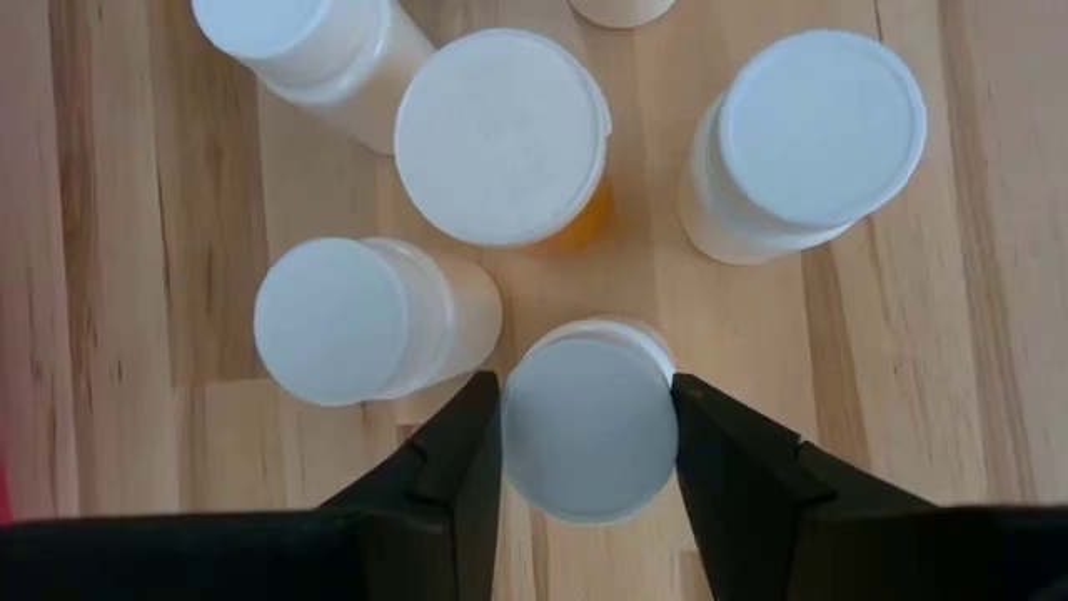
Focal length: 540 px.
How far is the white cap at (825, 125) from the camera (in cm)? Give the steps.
Actual span ≈ 3.4 cm
Opposite edges: (737, 184), (908, 71)
Apparent span = √((908 − 737)² + (184 − 71)²) = 205 px
Distance = focal length × actual span ÷ apparent span = 540 × 3.4 ÷ 205 = 9.0 cm
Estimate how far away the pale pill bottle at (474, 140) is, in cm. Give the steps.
Actual span ≈ 4.3 cm
Opposite edges: (396, 140), (606, 140)
Apparent span = 606 − 396 = 210 px
Distance = focal length × actual span ÷ apparent span = 540 × 4.3 ÷ 210 = 11.1 cm
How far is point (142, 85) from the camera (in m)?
0.196
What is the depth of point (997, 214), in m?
0.150
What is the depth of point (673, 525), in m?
0.167
